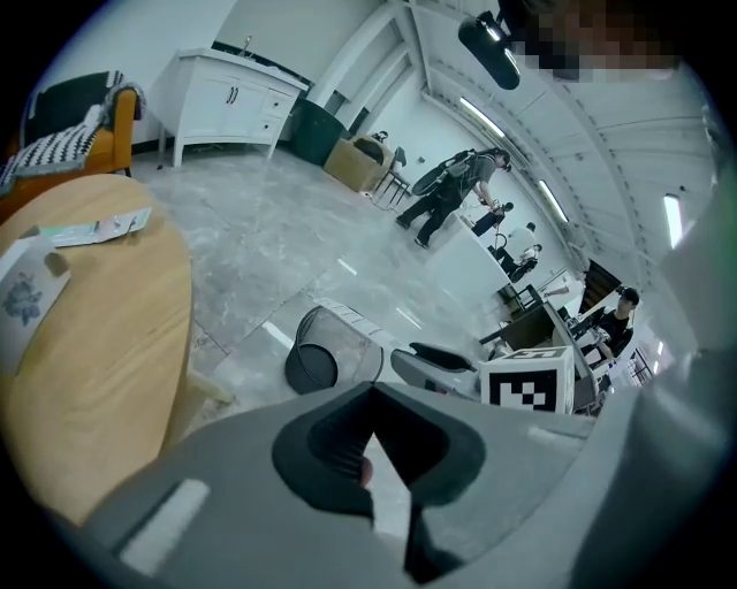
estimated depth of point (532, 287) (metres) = 3.223
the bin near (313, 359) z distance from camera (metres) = 0.607
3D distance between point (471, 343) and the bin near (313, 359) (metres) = 1.392
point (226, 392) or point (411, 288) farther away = point (411, 288)
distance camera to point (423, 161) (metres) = 3.806
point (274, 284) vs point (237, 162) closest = point (274, 284)
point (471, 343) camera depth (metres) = 1.418
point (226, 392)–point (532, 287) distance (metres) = 5.083
